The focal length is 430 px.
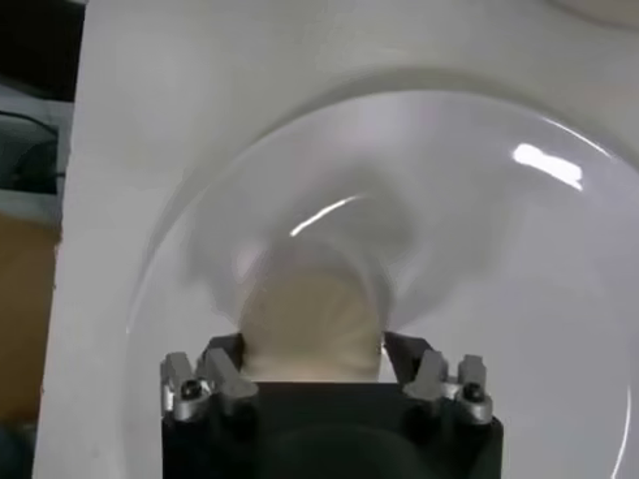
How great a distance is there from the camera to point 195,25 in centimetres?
24.5

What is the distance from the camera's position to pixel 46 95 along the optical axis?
0.70 m

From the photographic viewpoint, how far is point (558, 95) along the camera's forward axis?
251 mm

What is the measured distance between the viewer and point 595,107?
251mm

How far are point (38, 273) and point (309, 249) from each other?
984 mm

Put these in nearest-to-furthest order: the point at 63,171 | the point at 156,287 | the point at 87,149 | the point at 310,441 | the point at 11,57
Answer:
the point at 310,441, the point at 156,287, the point at 87,149, the point at 11,57, the point at 63,171

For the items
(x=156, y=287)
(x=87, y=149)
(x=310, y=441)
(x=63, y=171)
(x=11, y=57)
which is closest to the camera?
(x=310, y=441)

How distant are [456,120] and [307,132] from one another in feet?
0.26

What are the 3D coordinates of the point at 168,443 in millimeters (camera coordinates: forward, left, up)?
(131, 48, -64)

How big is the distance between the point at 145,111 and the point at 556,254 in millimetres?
248

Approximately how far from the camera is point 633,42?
252 millimetres

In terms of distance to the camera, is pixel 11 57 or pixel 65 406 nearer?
pixel 65 406

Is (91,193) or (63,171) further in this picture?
(63,171)

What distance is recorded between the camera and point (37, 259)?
3.169ft

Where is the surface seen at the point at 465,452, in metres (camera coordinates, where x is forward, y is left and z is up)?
(0.134, -0.045, -0.066)

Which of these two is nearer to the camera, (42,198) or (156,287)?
(156,287)

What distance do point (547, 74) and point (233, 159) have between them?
0.613ft

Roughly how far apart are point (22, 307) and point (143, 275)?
37.40 inches

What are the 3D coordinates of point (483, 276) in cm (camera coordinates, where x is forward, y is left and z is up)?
(24.4, -9.2, -2.1)

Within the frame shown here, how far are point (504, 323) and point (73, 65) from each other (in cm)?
76.1

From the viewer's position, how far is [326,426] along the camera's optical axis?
14.0 cm

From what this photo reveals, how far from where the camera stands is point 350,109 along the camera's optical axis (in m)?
0.23

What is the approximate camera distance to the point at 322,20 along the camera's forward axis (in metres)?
0.25
